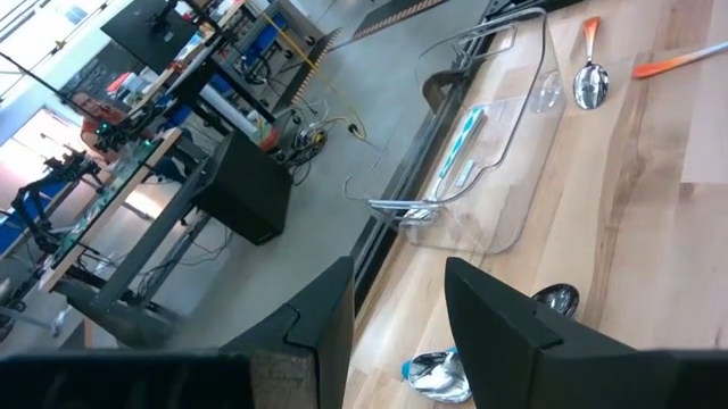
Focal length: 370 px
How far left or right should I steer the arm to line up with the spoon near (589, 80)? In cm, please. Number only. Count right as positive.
24
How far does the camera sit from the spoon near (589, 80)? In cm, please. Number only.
41
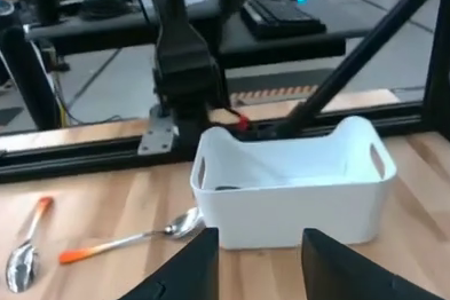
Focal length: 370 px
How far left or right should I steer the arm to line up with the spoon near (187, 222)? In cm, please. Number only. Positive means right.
-6
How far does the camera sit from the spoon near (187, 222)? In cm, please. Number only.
42
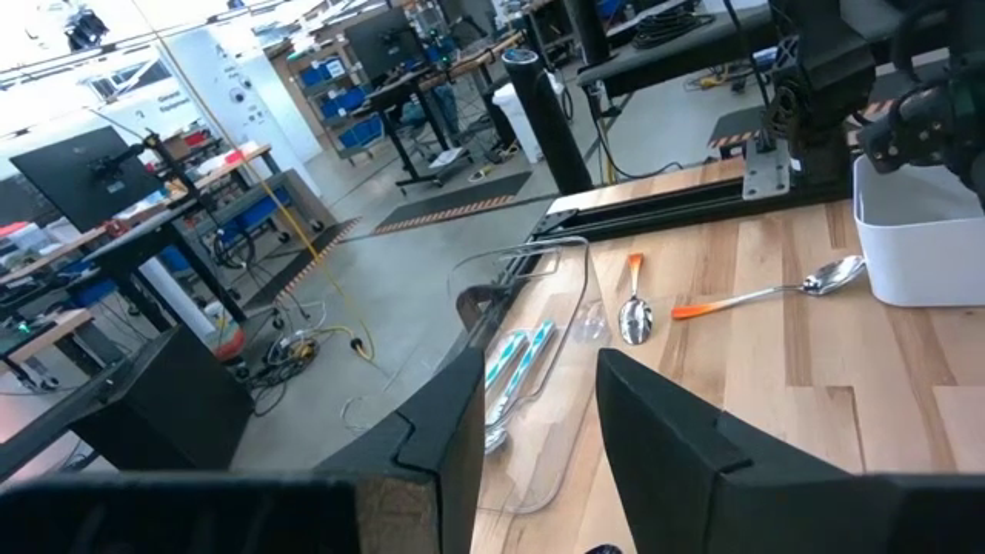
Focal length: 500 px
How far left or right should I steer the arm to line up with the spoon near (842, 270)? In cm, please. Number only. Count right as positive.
30
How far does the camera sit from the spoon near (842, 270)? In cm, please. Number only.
44
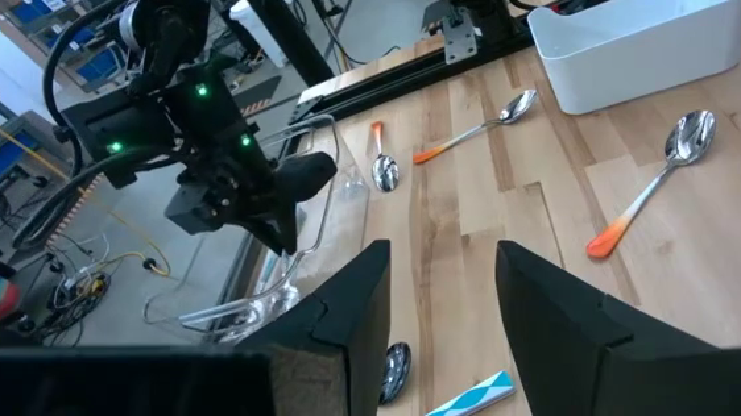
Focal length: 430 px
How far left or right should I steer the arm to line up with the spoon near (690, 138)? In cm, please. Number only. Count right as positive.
24
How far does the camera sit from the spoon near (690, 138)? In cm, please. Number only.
37
